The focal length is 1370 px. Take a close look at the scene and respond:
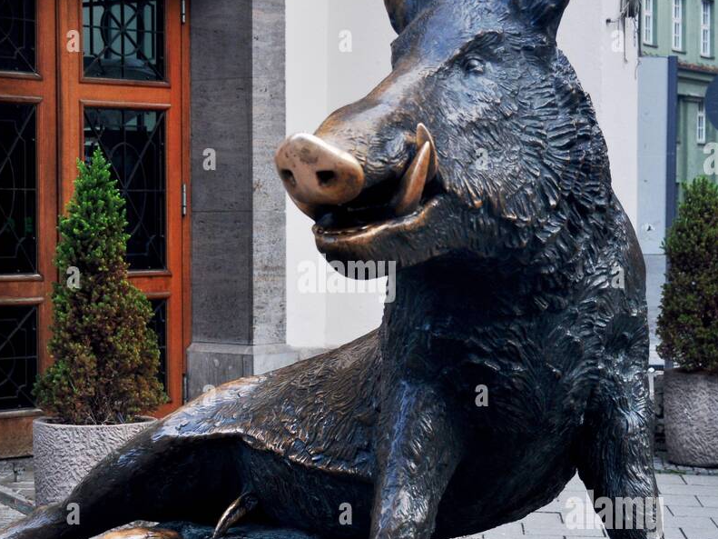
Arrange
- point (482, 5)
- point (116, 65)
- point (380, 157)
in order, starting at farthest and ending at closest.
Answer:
point (116, 65) > point (482, 5) > point (380, 157)

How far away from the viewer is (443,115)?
236 centimetres

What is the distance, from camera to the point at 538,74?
259cm

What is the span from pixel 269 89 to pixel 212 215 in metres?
1.00

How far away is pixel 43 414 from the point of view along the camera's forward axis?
9.26 m

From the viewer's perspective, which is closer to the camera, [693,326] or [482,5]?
[482,5]

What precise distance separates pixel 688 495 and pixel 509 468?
6183 mm

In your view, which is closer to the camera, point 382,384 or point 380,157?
point 380,157

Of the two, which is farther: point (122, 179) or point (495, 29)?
point (122, 179)

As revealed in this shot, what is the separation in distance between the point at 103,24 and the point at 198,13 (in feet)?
2.33

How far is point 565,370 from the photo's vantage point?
266 cm

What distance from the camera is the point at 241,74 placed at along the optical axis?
9.83 m

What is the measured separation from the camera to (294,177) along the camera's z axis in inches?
81.4

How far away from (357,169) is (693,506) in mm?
6679

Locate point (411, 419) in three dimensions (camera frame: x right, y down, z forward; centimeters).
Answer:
(10, 29, 267)

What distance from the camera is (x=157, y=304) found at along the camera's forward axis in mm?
10047

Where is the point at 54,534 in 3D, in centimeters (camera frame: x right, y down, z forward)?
(-76, 66, 340)

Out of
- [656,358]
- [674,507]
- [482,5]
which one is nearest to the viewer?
[482,5]

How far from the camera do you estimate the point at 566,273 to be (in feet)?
8.53

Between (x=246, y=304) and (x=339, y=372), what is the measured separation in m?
6.73

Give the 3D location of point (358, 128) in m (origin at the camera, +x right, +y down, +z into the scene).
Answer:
(0.00, -0.22, 2.19)

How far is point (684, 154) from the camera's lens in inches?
1685

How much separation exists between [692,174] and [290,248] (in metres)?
34.9
